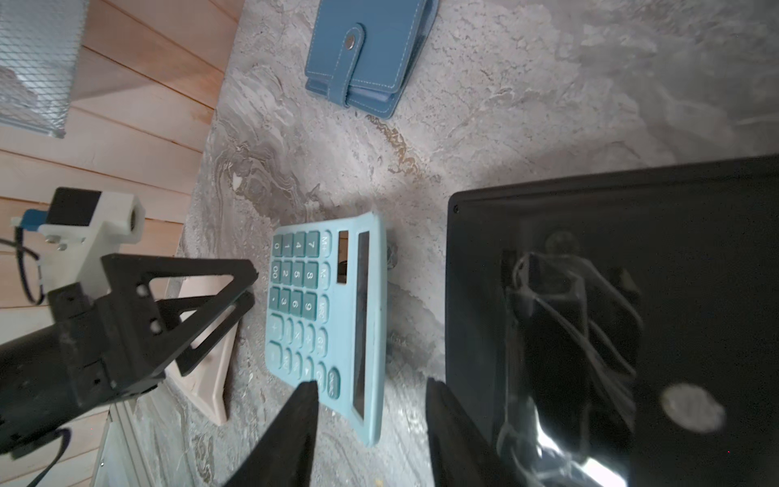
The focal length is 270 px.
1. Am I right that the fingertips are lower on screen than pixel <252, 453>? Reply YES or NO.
NO
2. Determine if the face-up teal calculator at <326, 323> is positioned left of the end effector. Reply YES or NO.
YES
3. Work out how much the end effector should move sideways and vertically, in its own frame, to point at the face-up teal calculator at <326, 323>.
left by 3.4 centimetres / down by 4.1 centimetres
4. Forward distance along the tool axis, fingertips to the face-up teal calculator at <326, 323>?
7.8 centimetres
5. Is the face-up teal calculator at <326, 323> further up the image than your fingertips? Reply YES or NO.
YES
